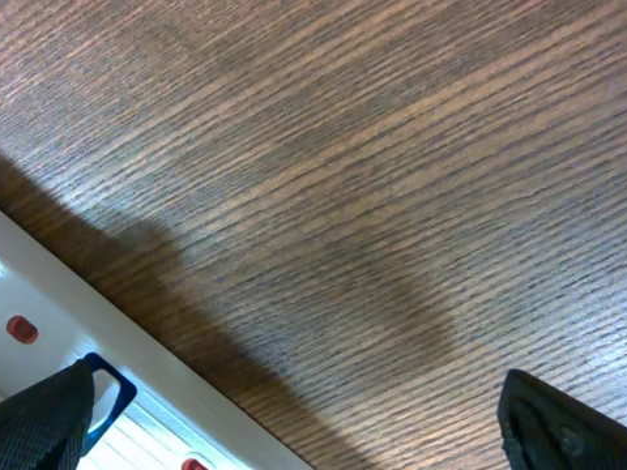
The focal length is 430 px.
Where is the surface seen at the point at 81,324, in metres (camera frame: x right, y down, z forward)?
(-0.057, 0.022, 0.101)

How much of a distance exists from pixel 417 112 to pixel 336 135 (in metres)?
0.020

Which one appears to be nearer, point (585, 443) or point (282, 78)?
point (585, 443)

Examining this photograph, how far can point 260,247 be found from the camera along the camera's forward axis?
11.3cm

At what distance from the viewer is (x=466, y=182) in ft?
0.352

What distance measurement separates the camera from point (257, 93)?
106mm

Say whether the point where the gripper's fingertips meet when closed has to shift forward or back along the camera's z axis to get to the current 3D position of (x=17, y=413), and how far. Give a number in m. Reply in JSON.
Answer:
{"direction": "back", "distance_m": 0.026}

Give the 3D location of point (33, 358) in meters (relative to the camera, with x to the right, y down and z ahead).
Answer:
(-0.067, 0.029, 0.097)

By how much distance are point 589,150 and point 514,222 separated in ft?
0.079

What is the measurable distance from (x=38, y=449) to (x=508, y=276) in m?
0.110

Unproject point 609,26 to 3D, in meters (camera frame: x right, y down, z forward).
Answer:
(0.068, -0.048, 0.100)

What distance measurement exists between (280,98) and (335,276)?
0.157 feet

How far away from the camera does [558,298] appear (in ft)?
0.362

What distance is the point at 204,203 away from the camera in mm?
112

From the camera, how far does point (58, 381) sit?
8.1cm

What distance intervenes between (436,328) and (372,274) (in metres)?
0.022

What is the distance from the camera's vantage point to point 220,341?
118 mm

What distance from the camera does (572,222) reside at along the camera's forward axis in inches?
4.23

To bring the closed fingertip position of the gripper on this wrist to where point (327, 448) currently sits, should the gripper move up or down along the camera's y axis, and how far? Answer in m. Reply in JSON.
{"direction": "down", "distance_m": 0.027}

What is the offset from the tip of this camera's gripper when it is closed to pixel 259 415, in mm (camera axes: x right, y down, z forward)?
(-12, 17, 26)

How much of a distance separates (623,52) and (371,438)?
11.6 cm

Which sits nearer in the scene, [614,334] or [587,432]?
[587,432]

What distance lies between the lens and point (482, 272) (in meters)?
0.111

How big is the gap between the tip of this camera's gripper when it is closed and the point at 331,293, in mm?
28

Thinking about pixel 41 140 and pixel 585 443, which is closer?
pixel 585 443
